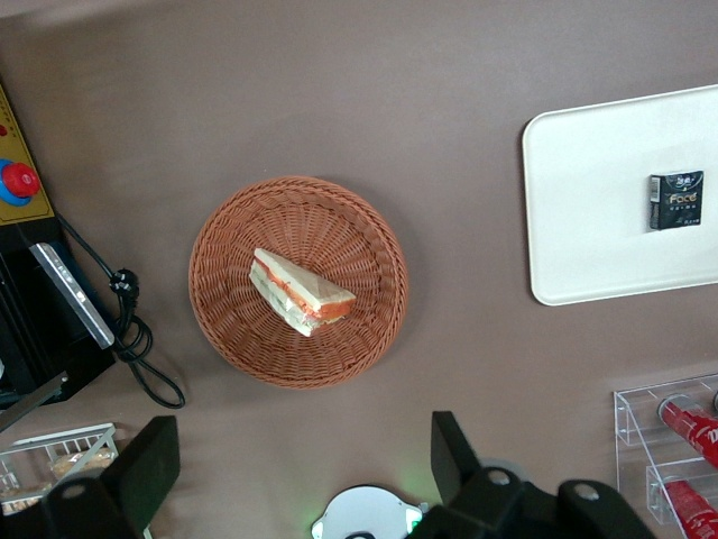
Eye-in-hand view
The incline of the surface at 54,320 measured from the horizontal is 90 degrees.
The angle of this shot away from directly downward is 14 degrees.
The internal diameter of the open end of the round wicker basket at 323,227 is 274 millimeters.
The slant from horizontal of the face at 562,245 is 0 degrees.
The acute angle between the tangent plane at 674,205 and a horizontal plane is 3 degrees.
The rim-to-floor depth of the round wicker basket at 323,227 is 43 millimeters.
